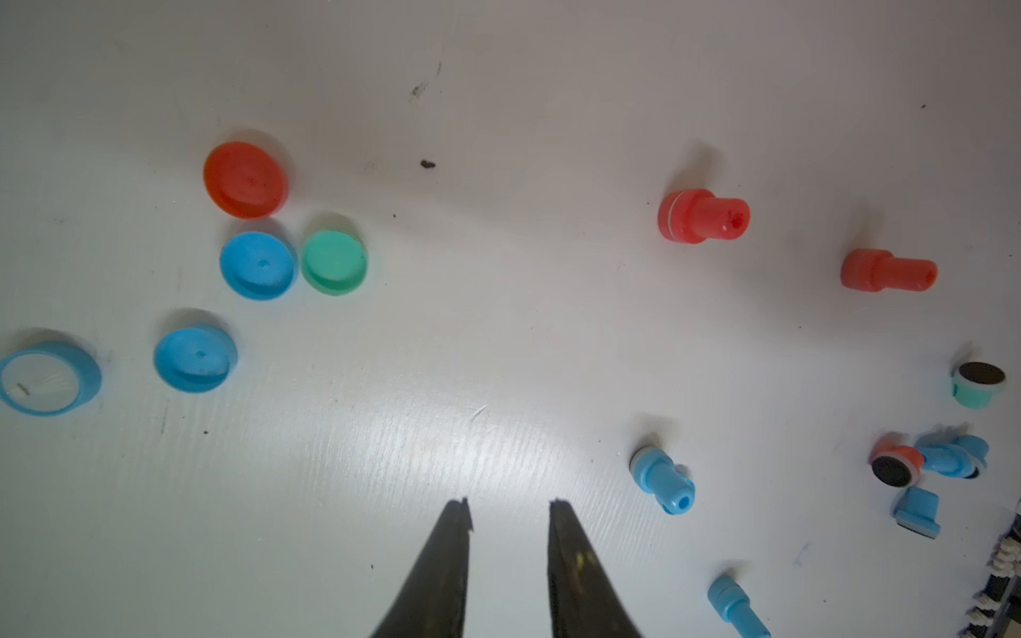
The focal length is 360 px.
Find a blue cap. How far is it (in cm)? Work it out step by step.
Location: (197, 353)
Edge pixels: (185, 327), (206, 391)
Size in the image = √((206 − 185)² + (391 − 327)²) = 67 px
Real size ≈ 2.6 cm
Depth = focal length × real size / size in the image = 360 × 2.6 / 67 = 14.0 cm
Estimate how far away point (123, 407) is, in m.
0.149
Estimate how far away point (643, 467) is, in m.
0.224
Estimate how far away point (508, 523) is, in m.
0.215
